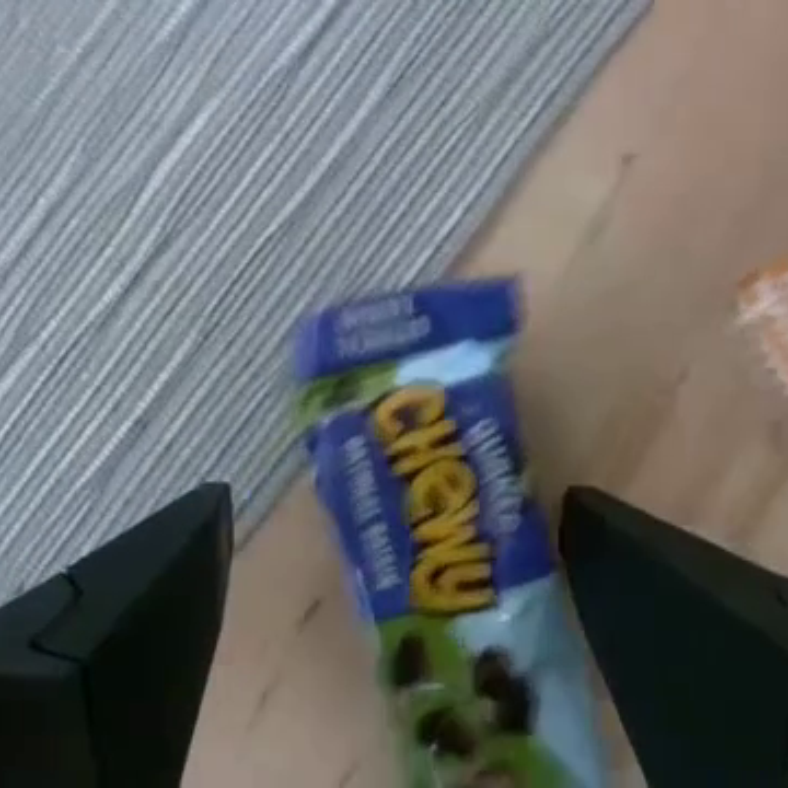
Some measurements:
distance, fingertips to the blue-purple granola bar (cm) = 1.4
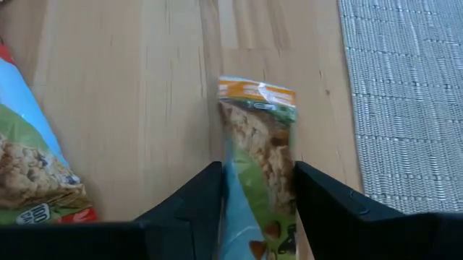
distance, fingertips to the bar @ <257, 144> (cm) = 2.3
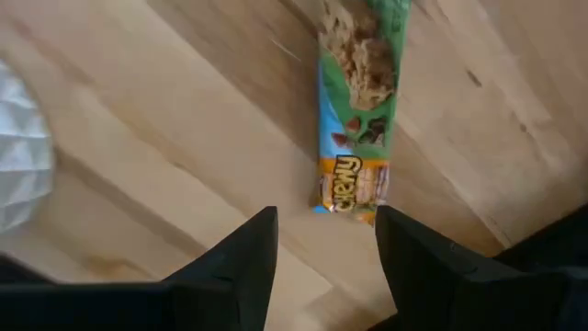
distance, fingertips to the white pot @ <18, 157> (cm) = 13.7
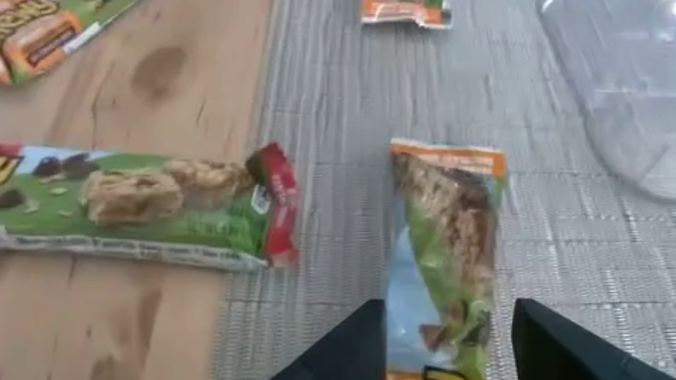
distance, fingertips to the red-and-green bar @ <113, 201> (cm) = 10.3
